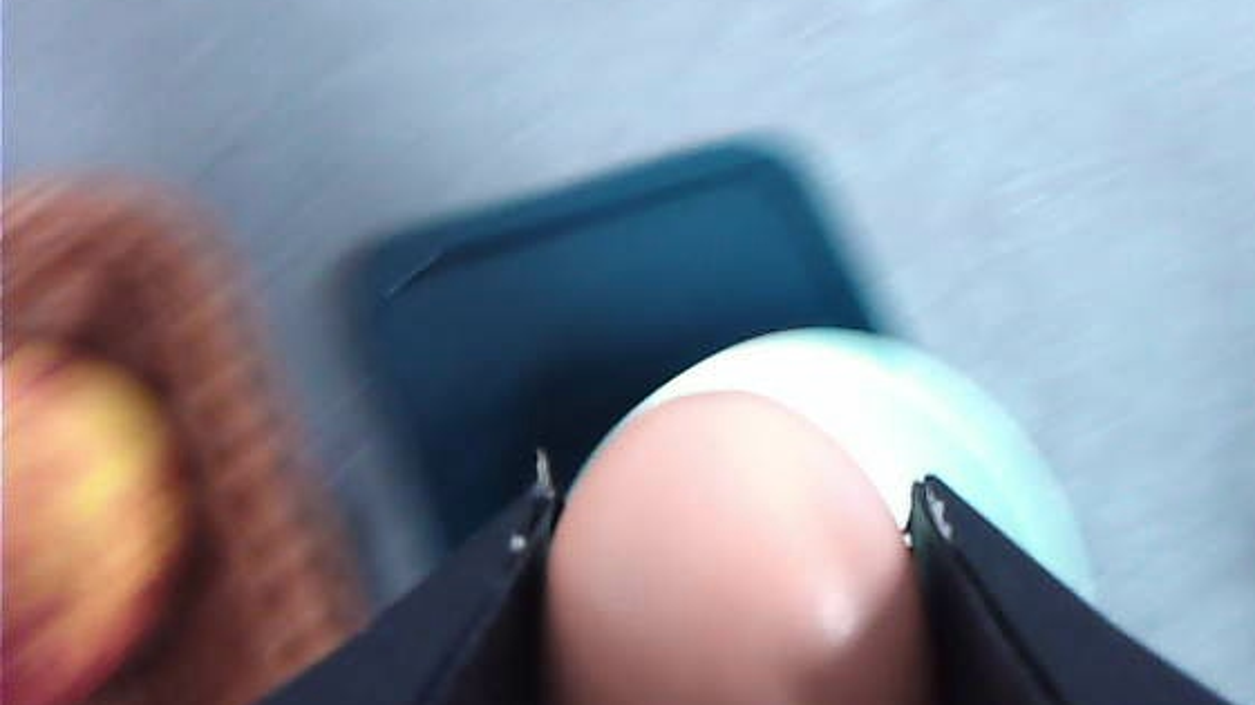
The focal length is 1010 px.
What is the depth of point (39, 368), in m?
0.213
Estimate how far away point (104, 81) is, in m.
0.315
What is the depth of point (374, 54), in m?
0.350
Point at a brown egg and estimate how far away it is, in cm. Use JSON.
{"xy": [739, 645], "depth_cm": 9.5}
